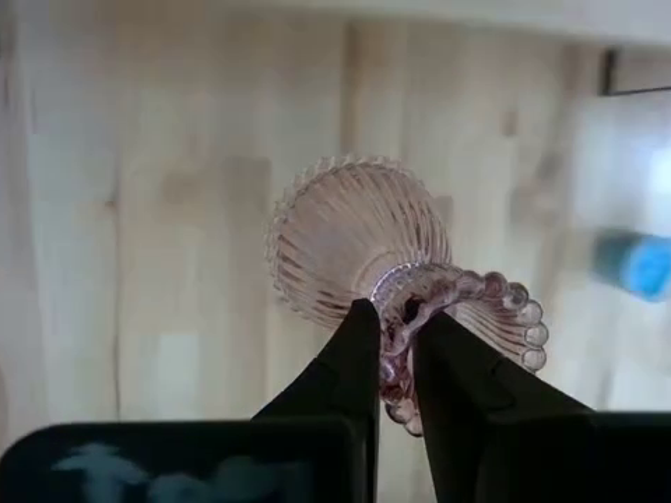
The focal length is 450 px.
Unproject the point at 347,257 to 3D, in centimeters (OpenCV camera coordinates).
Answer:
(0.4, 0.2, 14.1)

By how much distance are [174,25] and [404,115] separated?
148 millimetres

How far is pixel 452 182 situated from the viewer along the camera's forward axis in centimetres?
31.8

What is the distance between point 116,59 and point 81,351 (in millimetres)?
175

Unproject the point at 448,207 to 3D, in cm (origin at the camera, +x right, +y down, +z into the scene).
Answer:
(8.1, -3.2, 32.0)

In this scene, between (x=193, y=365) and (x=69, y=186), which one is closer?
(x=69, y=186)

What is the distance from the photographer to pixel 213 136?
0.277m

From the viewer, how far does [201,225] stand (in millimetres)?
286

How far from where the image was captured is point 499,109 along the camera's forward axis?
1.030 feet

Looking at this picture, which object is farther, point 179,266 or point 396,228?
point 179,266

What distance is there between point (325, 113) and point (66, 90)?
0.478ft

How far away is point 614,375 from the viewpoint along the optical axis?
0.391 metres

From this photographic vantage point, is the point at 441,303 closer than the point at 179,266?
Yes

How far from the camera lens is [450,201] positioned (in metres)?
0.320

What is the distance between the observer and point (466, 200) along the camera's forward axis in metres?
0.323

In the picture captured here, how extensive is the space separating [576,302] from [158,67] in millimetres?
352

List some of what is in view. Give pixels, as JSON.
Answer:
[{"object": "pinkish ribbed glass holder", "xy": [358, 248]}]

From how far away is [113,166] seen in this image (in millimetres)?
269
